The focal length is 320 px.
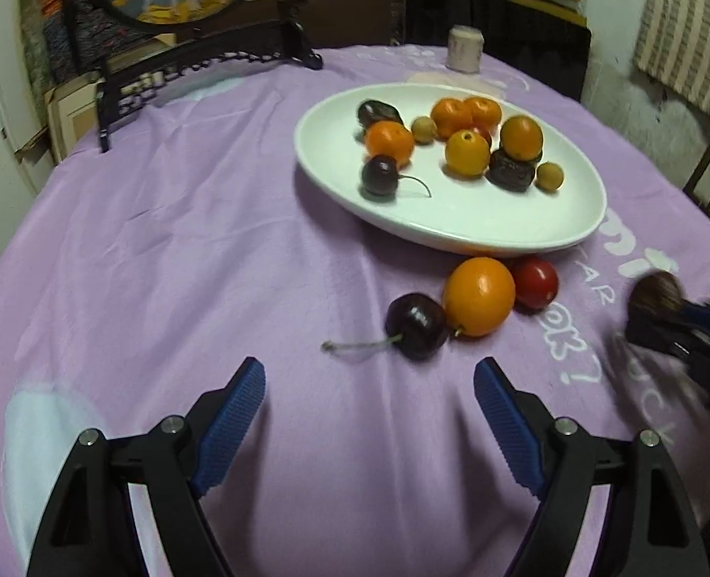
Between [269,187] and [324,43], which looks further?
[324,43]

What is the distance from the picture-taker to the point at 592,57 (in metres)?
0.96

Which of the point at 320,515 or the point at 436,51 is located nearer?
the point at 320,515

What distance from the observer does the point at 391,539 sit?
0.10m

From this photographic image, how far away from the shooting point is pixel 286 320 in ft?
0.52

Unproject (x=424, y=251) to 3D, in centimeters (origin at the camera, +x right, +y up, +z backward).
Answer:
(4.2, 2.2, -18.8)

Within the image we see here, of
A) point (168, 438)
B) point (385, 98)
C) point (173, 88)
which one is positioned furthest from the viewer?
point (173, 88)

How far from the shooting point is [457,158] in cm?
21.8

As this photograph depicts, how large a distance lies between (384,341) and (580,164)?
0.24 metres

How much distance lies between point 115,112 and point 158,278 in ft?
1.34

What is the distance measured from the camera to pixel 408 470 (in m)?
0.12

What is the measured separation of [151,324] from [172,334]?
0.72 inches

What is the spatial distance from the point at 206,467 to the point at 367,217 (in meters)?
0.14

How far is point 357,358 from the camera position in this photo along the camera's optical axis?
5.84 inches

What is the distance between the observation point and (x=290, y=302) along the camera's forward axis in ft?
0.55

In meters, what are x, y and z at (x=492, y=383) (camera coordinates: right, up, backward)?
(0.046, -0.032, -0.098)

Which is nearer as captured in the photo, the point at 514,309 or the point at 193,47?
the point at 514,309

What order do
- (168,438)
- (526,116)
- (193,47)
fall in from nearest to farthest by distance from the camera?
1. (168,438)
2. (526,116)
3. (193,47)

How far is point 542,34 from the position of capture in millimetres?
1019

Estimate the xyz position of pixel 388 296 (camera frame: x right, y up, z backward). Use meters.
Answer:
(0.017, -0.004, -0.169)

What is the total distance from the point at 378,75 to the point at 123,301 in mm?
461

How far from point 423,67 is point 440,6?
2656 millimetres

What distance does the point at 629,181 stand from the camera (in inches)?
10.18
